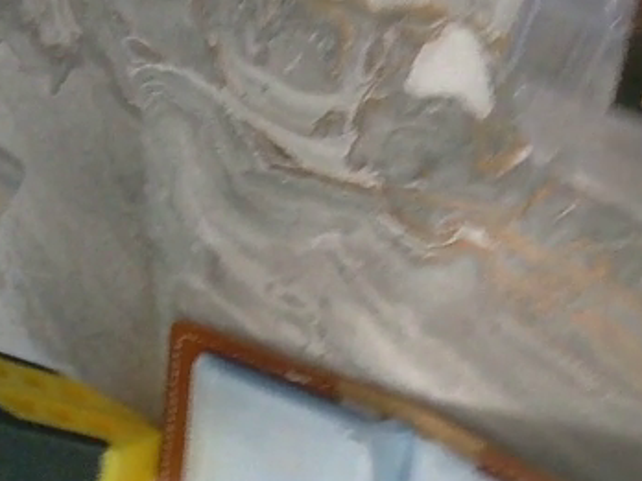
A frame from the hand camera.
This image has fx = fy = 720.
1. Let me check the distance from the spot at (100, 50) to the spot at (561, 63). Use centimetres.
~13.7 cm.
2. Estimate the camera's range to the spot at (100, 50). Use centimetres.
~22.1 cm.
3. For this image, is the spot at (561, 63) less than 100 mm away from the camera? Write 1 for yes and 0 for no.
0
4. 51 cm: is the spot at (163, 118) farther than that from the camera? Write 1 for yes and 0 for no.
0
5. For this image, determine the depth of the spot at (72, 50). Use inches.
~8.9 in.
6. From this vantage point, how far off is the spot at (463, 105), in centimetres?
~16.0 cm.
